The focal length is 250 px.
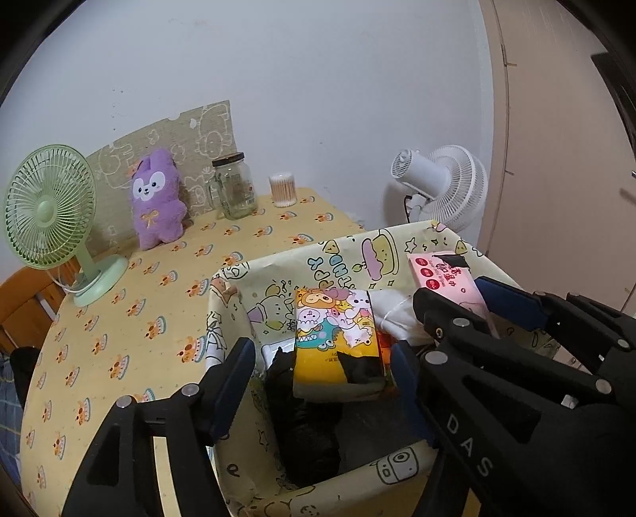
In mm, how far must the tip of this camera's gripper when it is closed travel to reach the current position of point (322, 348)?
5

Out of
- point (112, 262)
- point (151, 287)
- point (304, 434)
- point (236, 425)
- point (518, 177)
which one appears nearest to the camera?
point (236, 425)

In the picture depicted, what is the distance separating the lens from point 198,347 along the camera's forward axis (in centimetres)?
24.0

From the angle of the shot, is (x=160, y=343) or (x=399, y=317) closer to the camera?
(x=399, y=317)

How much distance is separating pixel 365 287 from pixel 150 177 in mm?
519

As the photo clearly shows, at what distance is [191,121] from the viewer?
17.31 inches

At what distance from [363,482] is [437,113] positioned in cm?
97.2

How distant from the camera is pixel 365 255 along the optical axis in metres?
0.19

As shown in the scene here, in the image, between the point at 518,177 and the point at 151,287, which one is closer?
the point at 151,287

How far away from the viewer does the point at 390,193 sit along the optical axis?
2.557ft

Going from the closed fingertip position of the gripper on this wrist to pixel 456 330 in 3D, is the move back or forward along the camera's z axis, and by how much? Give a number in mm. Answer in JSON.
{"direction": "back", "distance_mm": 53}

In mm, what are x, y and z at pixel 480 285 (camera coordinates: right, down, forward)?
(99, 5, 129)

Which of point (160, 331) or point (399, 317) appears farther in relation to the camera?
point (160, 331)

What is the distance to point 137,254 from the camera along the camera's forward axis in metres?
0.45

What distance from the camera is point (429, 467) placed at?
6.1cm

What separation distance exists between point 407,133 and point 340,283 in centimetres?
72.4

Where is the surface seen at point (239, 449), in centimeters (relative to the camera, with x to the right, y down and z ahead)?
(-3.5, 7.3, 8.3)

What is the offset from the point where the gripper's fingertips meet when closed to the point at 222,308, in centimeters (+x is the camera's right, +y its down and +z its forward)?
(-6.3, -1.6, 1.9)

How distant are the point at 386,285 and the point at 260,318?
113 millimetres

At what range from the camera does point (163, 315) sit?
28.4 cm

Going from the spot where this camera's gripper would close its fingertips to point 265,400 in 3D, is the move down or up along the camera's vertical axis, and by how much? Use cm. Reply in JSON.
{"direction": "down", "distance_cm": 5.0}

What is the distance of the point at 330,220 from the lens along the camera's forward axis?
0.45 m

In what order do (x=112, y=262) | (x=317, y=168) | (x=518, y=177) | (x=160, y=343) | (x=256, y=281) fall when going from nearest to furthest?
(x=256, y=281)
(x=160, y=343)
(x=112, y=262)
(x=317, y=168)
(x=518, y=177)

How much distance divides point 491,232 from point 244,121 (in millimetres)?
1154

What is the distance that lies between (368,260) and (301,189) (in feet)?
1.63

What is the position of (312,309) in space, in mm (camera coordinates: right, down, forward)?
(-5, 19, 150)

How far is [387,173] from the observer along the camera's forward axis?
0.73 m
